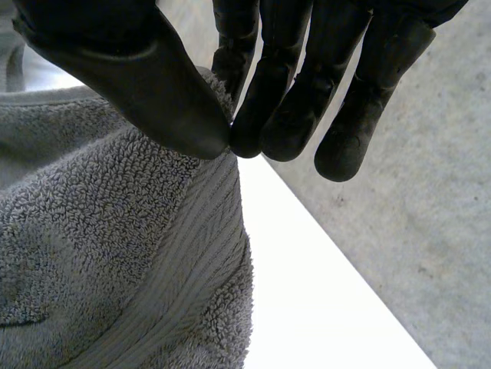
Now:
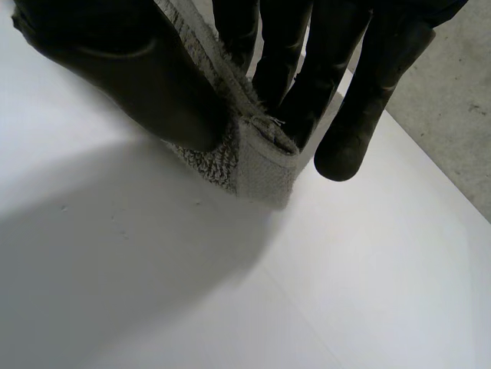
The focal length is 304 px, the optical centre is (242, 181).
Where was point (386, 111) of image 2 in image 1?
[347, 262]
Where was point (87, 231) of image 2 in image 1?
out of view
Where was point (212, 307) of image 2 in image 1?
out of view
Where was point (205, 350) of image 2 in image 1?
out of view
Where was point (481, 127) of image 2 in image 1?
[430, 288]
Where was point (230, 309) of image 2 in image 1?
out of view
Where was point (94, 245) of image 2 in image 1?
out of view
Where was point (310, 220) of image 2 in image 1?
out of view
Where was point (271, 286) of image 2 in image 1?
out of view
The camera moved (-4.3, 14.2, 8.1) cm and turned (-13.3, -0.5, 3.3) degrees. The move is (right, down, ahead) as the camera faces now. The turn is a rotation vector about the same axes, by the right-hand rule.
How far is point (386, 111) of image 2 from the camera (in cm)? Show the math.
Match in image 1: (347, 262)
Lens distortion: small
Corrected for the turn = (347, 262) rotated by (13.3, 0.5, -3.3) degrees = (349, 184)
Parallax in y = 184 - 111 = 73 px
Pixels from centre = 184 - 181 = 3 px
Depth = (focal length · move down - pixels from centre · move ahead) / parallax = (304 · 14.2 - 3 · 8.1) / 73 = (4316.8 - 24.3) / 73 = 4292.5 / 73 = 58.8 cm
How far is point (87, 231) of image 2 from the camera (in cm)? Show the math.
Match in image 1: out of view, so can't triangulate
Depth by eye ≈ 12.6 cm
